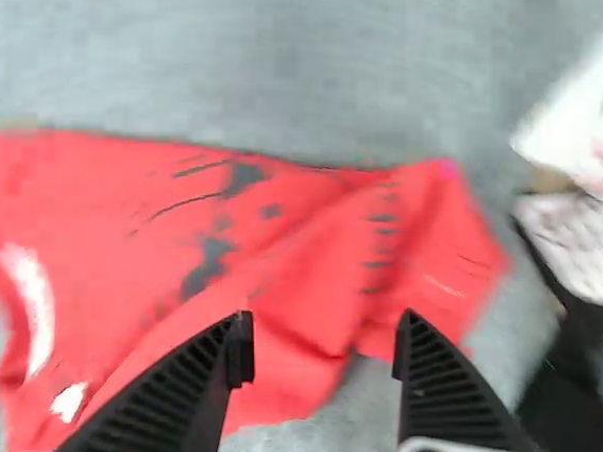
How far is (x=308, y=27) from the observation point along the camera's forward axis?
10.67 inches

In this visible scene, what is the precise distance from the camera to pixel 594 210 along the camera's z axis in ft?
0.798

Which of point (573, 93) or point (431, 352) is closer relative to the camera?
point (431, 352)

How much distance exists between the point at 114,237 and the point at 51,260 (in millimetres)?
44

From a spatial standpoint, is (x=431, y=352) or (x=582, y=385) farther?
(x=582, y=385)

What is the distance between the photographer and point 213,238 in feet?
0.924

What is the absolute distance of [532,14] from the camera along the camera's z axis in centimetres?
25.9

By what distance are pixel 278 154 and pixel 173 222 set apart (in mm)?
75

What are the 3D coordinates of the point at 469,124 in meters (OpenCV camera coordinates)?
(0.091, -0.055, 0.265)

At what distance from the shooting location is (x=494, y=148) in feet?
0.864

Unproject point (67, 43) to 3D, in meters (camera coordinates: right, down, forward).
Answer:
(-0.143, -0.111, 0.287)

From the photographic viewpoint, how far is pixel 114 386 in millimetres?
291

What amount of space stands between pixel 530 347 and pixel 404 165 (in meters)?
0.119

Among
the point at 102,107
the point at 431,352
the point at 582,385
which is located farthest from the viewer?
the point at 102,107

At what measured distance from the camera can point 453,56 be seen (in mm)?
264

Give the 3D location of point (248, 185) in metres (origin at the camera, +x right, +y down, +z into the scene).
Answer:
(-0.031, -0.024, 0.278)

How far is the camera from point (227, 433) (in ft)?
0.931

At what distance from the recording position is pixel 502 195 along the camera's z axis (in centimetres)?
26.4

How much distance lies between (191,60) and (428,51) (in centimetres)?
13.5

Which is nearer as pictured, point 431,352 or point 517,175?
point 431,352

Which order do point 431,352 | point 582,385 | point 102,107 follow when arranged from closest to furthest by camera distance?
point 431,352, point 582,385, point 102,107

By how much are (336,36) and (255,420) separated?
0.226m

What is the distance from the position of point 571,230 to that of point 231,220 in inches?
7.08
